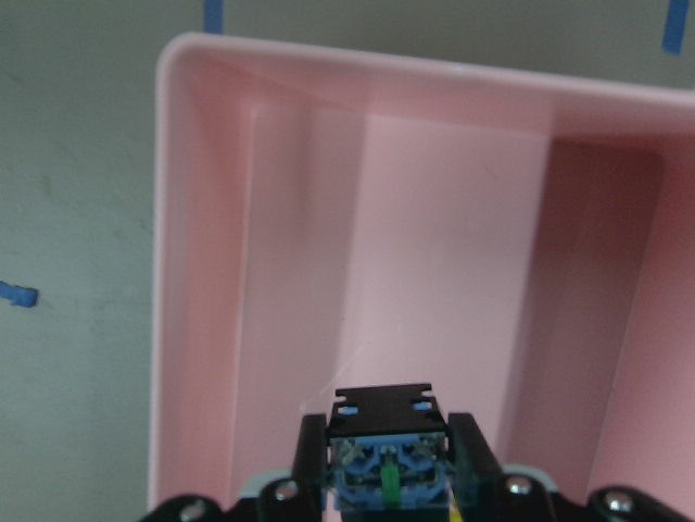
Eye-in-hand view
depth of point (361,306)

About 11.0 in.

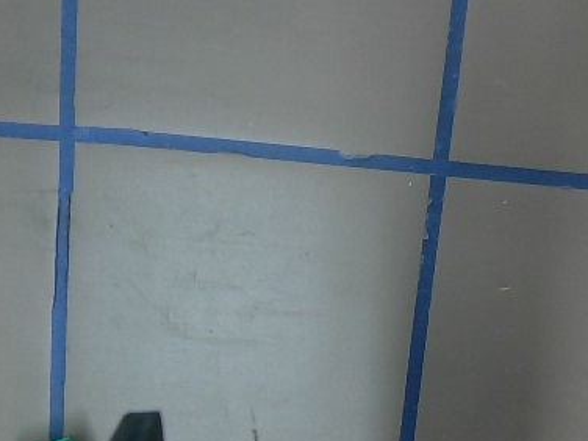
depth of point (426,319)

About 18.4 in.

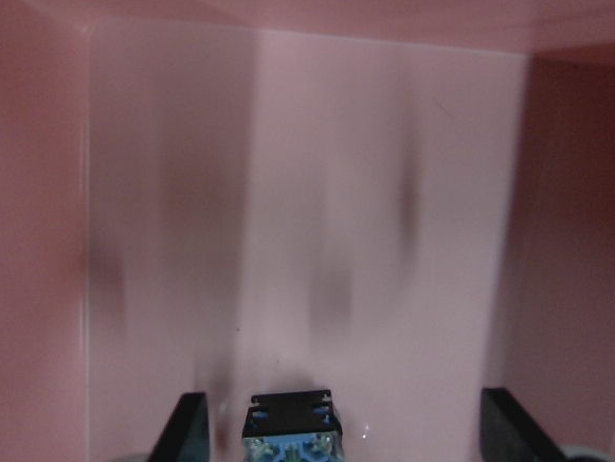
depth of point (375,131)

About 6.9 in.

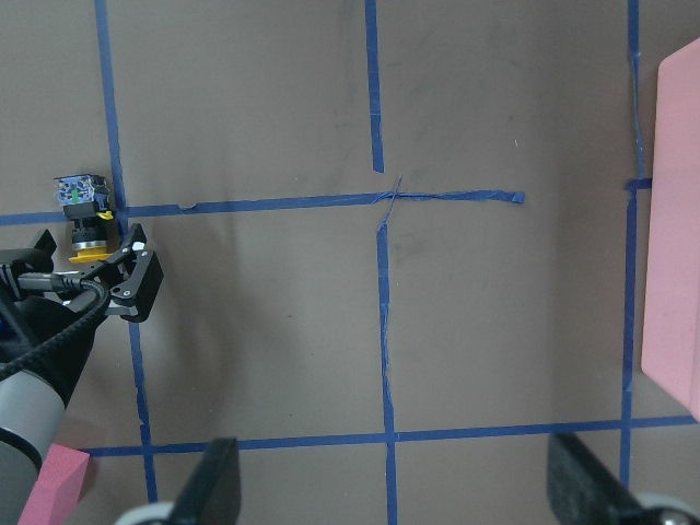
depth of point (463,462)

About 20.0 in.

